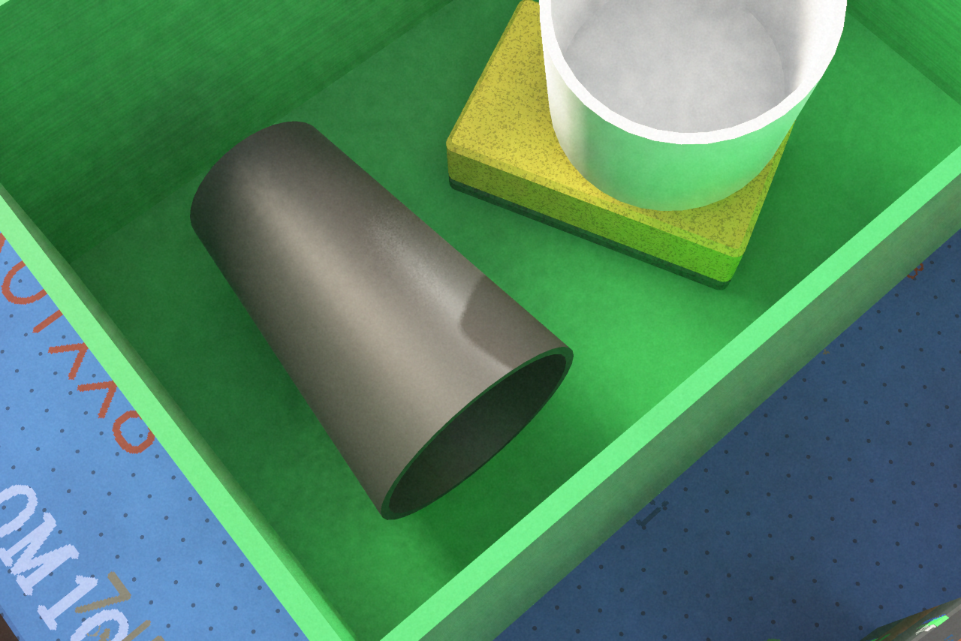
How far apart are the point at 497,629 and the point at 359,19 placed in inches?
8.65

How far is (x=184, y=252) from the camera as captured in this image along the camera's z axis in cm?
38.4

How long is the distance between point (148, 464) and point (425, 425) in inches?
4.78

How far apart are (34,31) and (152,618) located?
0.179 m

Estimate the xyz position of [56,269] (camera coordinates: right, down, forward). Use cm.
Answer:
(-9.9, -1.2, 25.2)

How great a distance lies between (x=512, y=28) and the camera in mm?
384

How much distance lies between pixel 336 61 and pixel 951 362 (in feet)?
0.800

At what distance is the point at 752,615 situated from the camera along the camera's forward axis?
33.6 centimetres

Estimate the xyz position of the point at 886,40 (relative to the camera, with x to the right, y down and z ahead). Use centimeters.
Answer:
(15.6, -10.7, 41.3)

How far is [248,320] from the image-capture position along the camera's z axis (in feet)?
1.225

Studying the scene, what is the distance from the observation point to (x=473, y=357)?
290 mm

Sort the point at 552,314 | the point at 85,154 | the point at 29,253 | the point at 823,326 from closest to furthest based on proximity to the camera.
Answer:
1. the point at 29,253
2. the point at 823,326
3. the point at 85,154
4. the point at 552,314

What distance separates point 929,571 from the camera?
34.1cm

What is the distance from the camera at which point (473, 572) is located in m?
0.224

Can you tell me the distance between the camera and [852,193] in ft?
1.278

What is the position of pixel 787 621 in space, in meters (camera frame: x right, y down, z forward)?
(0.095, 0.094, 0.335)

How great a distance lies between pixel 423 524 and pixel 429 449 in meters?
0.024

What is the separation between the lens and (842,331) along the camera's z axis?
37.0 cm

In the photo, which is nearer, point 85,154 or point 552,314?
point 85,154

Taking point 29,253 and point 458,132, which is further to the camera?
point 458,132

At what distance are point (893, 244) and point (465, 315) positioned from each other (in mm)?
113

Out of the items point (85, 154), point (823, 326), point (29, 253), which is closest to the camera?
point (29, 253)
